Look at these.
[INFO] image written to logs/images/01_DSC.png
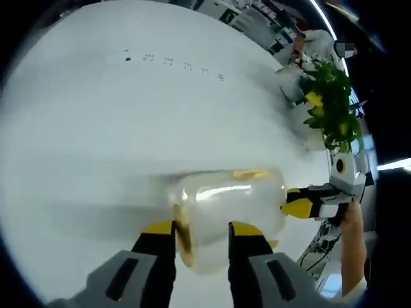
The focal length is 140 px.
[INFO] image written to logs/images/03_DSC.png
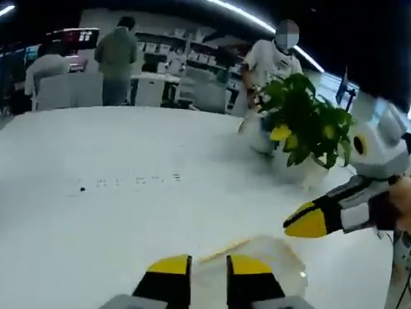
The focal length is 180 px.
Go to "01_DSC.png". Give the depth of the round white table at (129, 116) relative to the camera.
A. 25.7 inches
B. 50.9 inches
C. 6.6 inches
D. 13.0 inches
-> C
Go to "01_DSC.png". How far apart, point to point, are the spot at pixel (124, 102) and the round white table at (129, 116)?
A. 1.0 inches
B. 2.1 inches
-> A
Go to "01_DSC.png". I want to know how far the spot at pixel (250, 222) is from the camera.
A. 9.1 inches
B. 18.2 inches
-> A
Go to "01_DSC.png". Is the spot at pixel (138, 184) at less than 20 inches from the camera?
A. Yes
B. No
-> A
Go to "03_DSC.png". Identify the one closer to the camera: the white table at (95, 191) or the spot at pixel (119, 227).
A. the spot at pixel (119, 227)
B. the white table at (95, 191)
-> A
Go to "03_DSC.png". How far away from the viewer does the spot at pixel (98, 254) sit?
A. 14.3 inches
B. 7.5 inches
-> B
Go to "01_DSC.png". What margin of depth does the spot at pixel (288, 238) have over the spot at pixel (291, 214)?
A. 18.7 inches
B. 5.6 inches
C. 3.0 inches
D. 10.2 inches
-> B
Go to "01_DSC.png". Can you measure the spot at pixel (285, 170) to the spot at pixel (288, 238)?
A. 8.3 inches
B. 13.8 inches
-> A
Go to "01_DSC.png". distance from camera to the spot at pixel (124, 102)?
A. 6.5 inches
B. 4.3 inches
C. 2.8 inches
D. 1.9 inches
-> A
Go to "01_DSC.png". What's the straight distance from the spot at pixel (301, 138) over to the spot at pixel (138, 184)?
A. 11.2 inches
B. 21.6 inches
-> B
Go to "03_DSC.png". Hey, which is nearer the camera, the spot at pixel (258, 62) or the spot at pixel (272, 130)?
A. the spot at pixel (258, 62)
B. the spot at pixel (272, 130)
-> B
